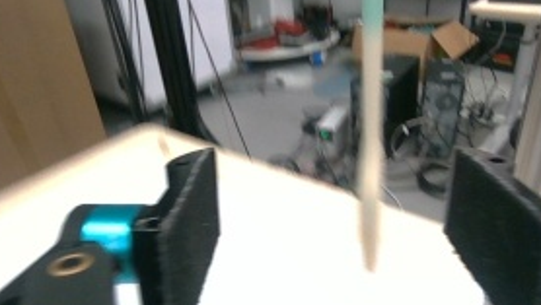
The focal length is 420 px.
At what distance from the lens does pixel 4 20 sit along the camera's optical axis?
1.676m

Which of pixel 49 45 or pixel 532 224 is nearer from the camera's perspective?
pixel 532 224

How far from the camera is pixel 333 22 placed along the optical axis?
3.408 m

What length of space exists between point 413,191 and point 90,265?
169.4cm

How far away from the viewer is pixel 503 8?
133.0 centimetres

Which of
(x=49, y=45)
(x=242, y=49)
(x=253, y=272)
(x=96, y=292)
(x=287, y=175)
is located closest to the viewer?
(x=96, y=292)

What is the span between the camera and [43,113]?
6.126ft

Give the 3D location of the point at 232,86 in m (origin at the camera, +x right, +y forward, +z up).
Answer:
(-0.246, 2.827, 0.436)

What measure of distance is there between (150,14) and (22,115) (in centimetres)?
80.7

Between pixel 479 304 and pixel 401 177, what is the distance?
1.408m

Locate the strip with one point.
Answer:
(372,105)

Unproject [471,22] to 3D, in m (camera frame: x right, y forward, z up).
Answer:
(1.332, 2.745, 0.861)

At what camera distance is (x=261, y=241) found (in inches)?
18.56

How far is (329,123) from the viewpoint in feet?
6.215

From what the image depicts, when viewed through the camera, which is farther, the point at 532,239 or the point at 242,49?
the point at 242,49

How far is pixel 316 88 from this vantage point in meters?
2.664

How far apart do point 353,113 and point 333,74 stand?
1097 mm

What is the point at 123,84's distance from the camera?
2293 mm
